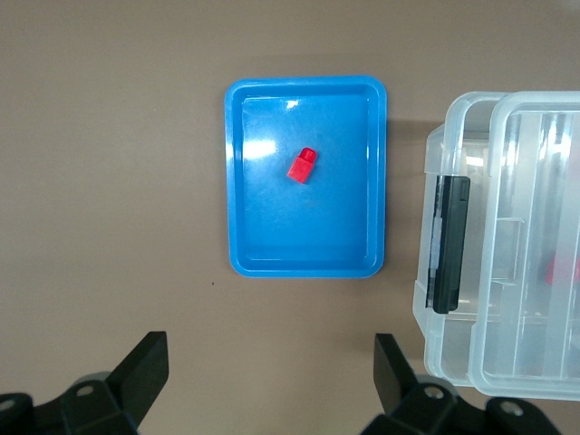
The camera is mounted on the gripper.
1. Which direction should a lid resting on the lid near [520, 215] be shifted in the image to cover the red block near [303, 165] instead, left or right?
left
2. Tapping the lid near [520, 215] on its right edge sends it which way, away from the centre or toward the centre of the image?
toward the centre
